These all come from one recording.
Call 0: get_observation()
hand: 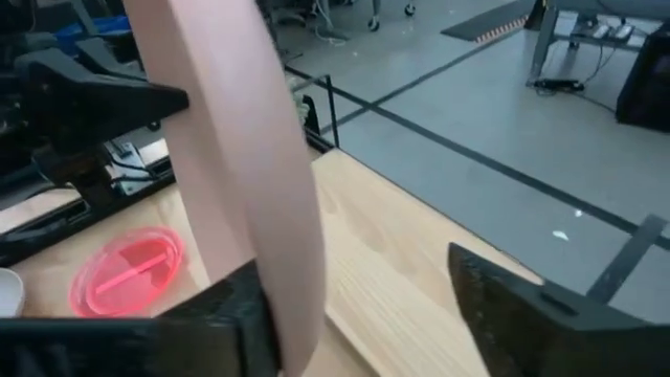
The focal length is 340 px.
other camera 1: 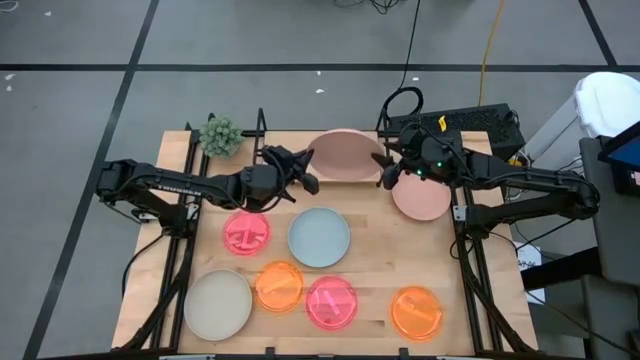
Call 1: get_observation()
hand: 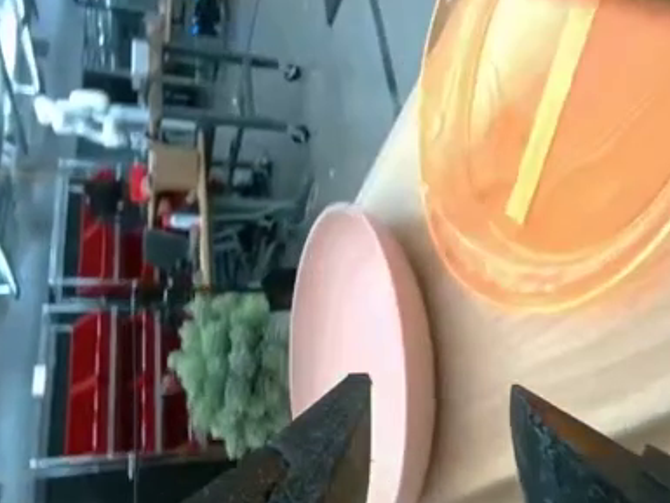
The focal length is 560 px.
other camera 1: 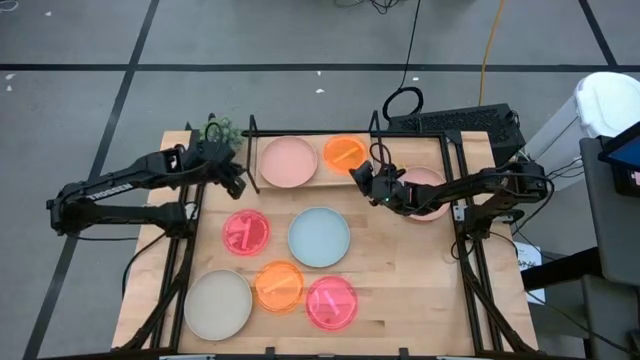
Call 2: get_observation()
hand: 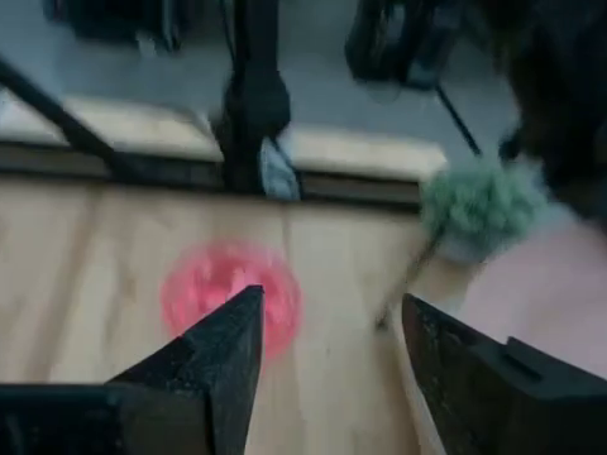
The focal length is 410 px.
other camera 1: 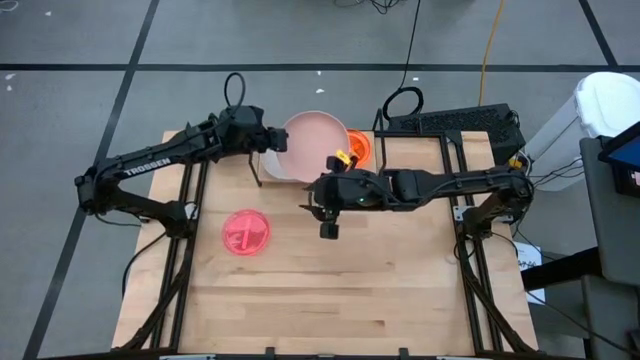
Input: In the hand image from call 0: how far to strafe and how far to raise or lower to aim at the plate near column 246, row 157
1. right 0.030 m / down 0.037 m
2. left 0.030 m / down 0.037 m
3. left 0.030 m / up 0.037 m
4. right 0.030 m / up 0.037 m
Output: 3
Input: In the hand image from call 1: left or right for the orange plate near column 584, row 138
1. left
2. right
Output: 2
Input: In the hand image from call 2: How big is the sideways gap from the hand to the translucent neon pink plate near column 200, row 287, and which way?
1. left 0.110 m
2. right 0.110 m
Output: 1
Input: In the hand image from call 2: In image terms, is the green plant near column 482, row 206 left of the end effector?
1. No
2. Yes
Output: 1
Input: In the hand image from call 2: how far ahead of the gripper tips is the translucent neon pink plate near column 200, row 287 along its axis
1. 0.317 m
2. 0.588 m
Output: 1
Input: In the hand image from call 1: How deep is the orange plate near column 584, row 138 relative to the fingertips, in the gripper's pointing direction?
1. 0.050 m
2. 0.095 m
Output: 2
